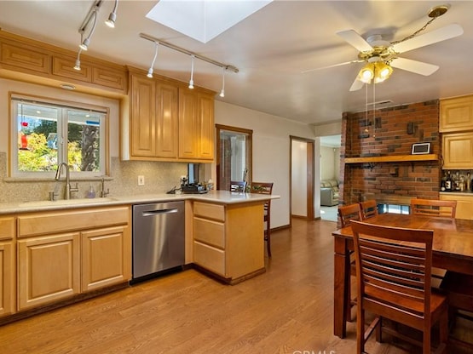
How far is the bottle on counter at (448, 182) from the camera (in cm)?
420.3
